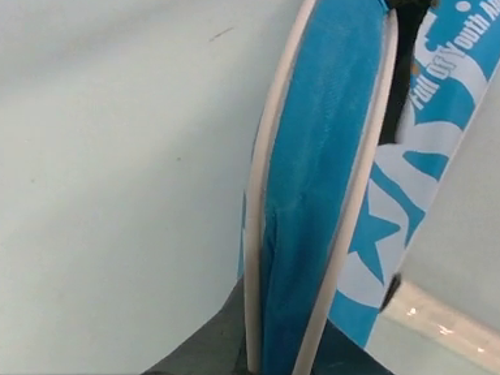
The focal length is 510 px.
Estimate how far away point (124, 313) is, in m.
0.32
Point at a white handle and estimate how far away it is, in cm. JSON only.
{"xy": [470, 335], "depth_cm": 33.0}
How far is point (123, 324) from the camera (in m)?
0.32
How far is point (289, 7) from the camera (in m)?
0.43
